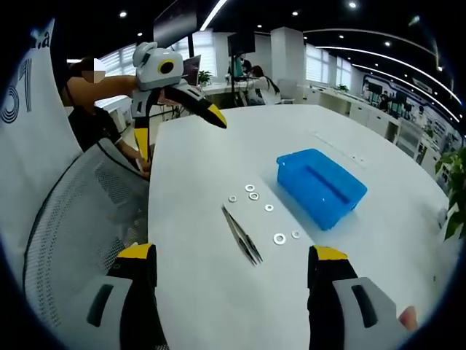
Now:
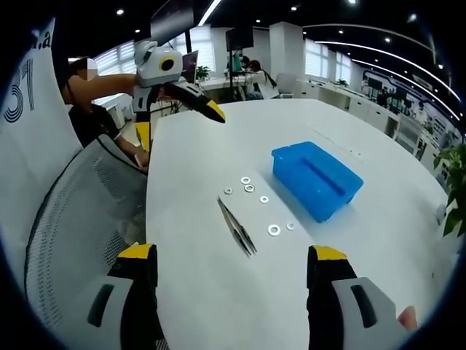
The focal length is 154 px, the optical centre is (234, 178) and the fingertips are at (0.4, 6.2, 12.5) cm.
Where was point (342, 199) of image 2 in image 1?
[347, 206]
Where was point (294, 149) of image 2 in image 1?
[298, 157]
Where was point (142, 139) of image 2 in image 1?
[140, 145]
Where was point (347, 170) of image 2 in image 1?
[352, 178]
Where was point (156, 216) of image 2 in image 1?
[158, 224]
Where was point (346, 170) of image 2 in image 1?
[351, 178]
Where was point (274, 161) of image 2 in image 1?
[279, 168]
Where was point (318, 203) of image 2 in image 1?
[323, 211]
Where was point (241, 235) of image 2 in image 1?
[246, 244]
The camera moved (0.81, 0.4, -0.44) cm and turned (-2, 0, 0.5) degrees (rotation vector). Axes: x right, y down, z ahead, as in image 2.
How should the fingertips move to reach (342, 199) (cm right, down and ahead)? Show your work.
In image 1: (347, 206)
Lens distortion: too large to triangulate
Depth by eye: about 19.5 cm
Right of the camera: about 16.7 cm
Down from the camera: about 3.2 cm
Offset = (right, down, depth) - fingertips = (16.7, 3.2, 19.5) - (0.4, 6.2, 12.5) = (16.3, -3.0, 7.0) cm
Would the fingertips close on that exact spot? no
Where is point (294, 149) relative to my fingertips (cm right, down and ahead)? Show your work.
In image 1: (298, 157)
Lens distortion: small
Corrected for the turn = (298, 157) rotated by (2, 0, -0.5) degrees = (298, 151)
Disparity in x = 298 - 294 = 4 px, too small to triangulate
Depth by eye: about 32.0 cm
Right of the camera: about 13.3 cm
Down from the camera: about -6.3 cm
Offset = (right, down, depth) - fingertips = (13.3, -6.3, 32.0) - (0.4, 6.2, 12.5) = (12.9, -12.5, 19.5) cm
Would the fingertips close on that exact spot? no
